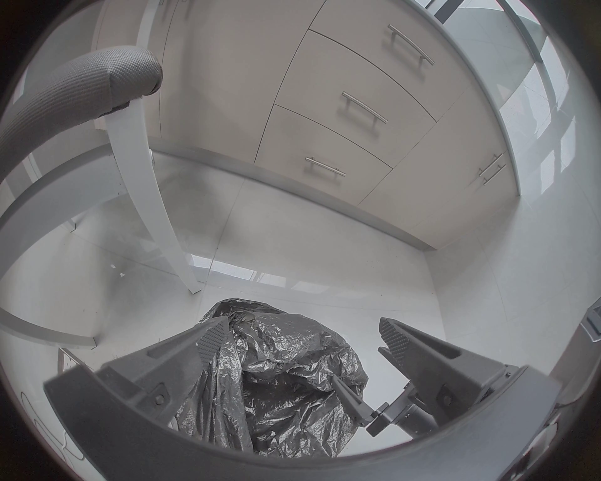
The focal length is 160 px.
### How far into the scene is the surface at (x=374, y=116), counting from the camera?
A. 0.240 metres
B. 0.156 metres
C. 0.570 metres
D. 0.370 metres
D

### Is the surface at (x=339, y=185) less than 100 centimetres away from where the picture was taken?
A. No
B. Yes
B

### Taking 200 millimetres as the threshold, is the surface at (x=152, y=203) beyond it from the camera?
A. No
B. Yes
A

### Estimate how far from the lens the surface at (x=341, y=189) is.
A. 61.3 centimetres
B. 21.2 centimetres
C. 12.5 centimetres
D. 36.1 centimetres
A

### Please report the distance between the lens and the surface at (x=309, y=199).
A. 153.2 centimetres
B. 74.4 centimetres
B

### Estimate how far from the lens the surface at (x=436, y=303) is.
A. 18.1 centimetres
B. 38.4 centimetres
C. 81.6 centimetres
C

